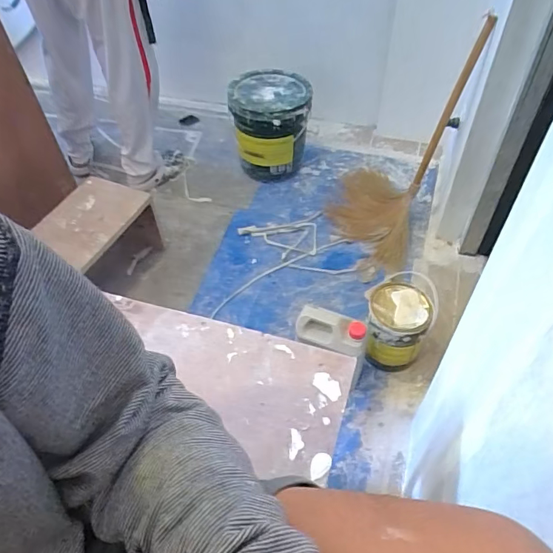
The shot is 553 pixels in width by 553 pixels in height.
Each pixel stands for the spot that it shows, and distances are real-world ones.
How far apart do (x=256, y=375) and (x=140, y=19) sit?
1.139m

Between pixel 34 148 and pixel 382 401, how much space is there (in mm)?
1203

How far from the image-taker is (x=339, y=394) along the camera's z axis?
2.090ft

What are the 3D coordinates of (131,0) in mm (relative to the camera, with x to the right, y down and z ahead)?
(-374, -712, 1204)

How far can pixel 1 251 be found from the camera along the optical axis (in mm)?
216

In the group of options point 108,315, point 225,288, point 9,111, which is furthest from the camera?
point 225,288

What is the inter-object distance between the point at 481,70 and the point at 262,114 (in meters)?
0.716

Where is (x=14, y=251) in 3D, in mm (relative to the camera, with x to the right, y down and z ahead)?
(-124, -12, 221)

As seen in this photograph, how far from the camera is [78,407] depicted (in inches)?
11.27

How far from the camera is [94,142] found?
6.266ft

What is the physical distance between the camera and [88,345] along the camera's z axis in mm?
284

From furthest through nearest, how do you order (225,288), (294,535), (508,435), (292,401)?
(225,288), (292,401), (508,435), (294,535)

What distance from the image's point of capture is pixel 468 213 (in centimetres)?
161.9

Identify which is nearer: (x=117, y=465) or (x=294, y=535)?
(x=294, y=535)

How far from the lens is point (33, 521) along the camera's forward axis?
0.920ft

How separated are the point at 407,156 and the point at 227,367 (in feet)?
5.069

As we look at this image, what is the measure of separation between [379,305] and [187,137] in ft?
3.805

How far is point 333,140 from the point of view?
2156mm

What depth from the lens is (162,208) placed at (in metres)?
1.731

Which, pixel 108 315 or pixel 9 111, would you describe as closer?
pixel 108 315

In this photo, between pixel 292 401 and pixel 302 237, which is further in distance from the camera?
pixel 302 237

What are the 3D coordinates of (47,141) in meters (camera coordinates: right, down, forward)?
(-0.657, -0.387, 1.340)

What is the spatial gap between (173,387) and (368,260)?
1.271 m
